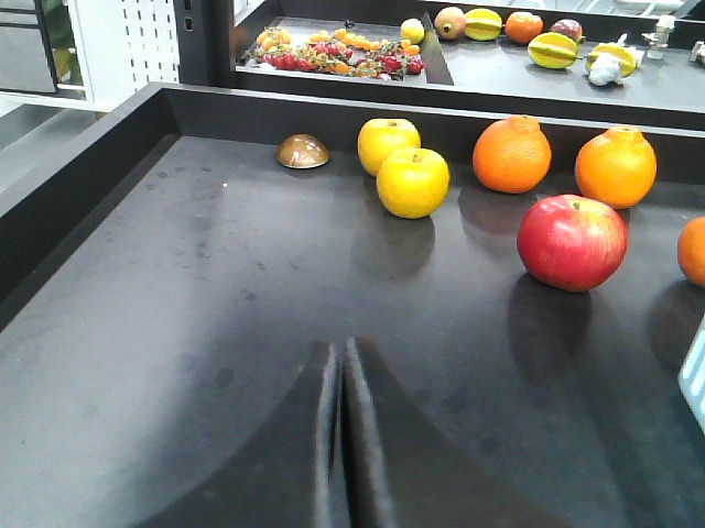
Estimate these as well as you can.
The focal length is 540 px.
camera range to the dark tray floor seen at column 166, row 286:
50 cm
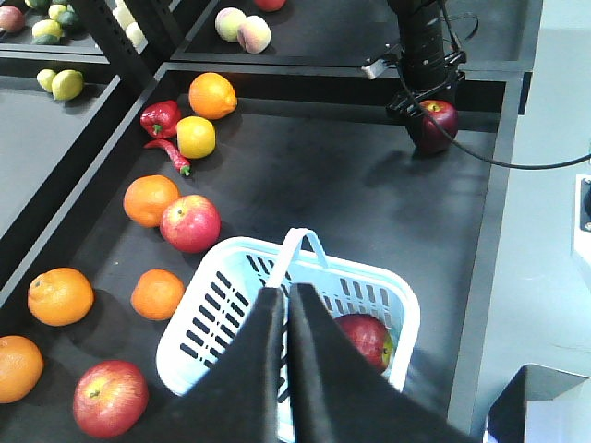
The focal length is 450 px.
camera range to the pale blue basket seen at column 223, row 305:
61 cm
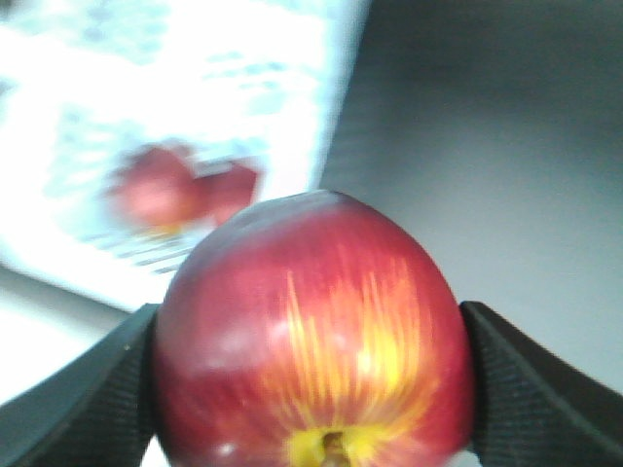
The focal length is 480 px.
camera range to the red apple seen at column 311, row 341:
9 cm
